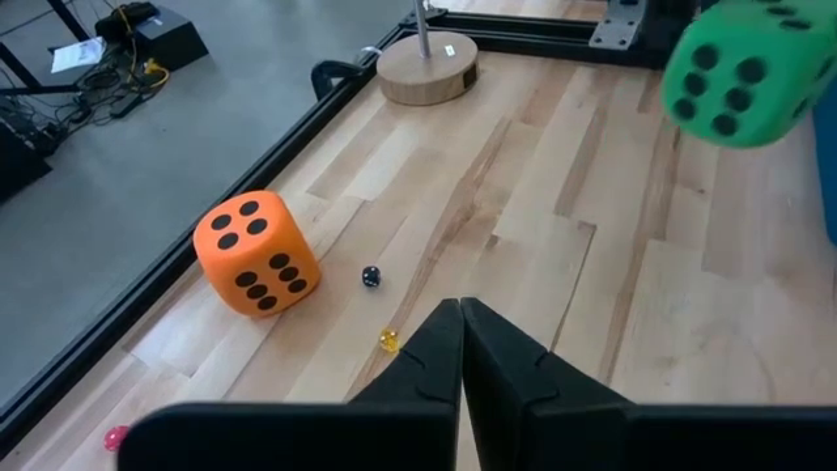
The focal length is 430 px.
Looking through the camera, the die at (x=256, y=259) is about 33.2 centimetres away.
Compared with the jaws, the die at (x=256, y=259) is off to the left.
